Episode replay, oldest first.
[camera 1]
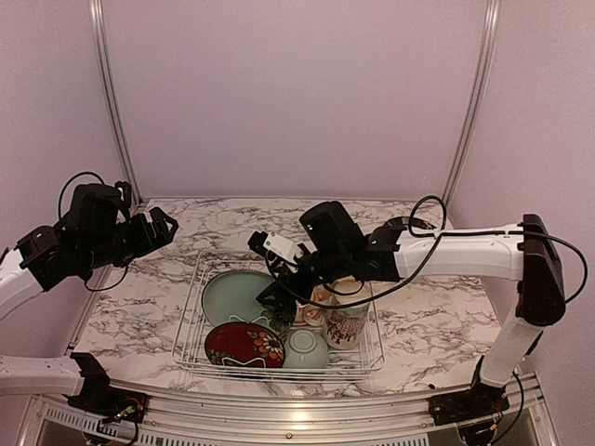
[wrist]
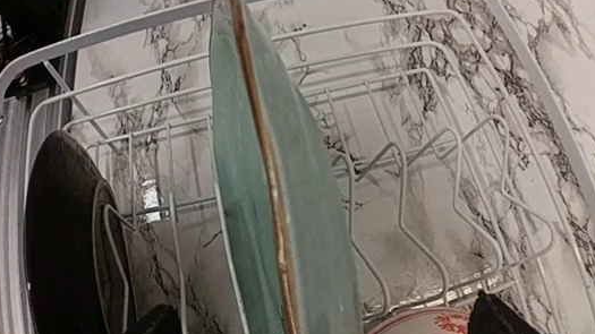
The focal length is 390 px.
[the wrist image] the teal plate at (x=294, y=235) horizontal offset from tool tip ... left by 0.5 centimetres
